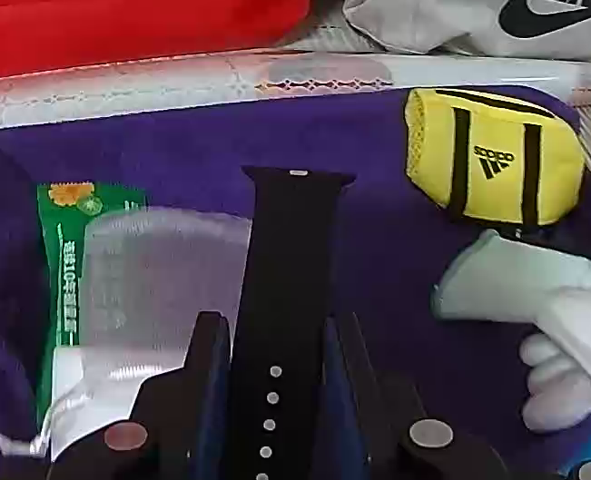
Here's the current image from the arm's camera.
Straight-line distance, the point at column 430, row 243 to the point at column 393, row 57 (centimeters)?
12.1 cm
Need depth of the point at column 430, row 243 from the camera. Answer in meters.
0.287 m
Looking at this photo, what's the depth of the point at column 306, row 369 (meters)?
0.125 m
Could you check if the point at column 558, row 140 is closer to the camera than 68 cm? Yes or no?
yes
